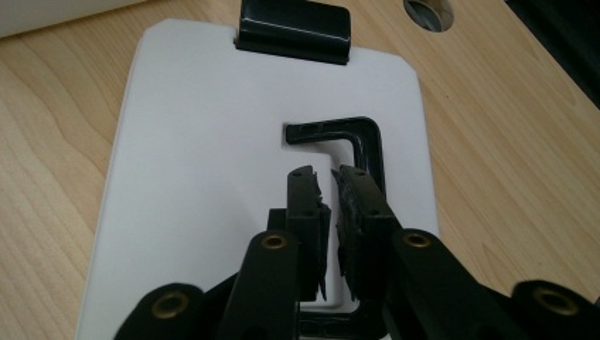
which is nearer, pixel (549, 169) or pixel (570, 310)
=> Pixel (570, 310)
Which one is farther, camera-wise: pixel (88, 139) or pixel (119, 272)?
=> Pixel (88, 139)
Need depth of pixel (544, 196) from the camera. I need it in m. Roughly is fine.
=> About 0.23 m
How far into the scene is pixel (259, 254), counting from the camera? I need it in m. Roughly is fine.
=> About 0.07 m
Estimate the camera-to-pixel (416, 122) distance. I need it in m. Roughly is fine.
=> About 0.19 m
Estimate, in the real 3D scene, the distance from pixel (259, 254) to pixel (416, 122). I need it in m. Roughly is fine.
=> About 0.16 m
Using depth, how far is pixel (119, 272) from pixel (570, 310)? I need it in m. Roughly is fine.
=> About 0.15 m
